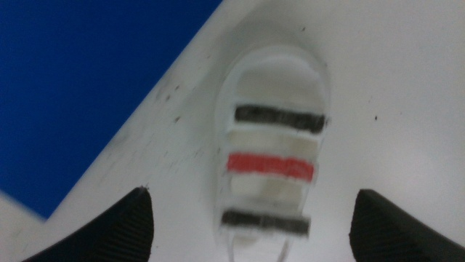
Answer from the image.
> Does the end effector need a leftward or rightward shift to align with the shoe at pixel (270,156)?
right
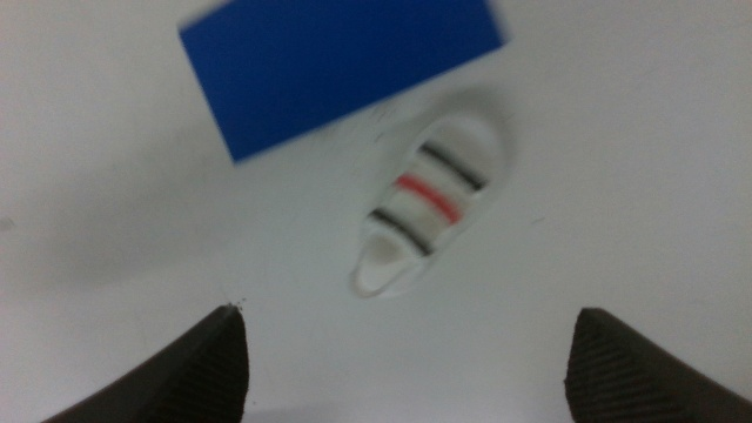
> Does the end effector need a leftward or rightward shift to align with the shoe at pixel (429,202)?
right
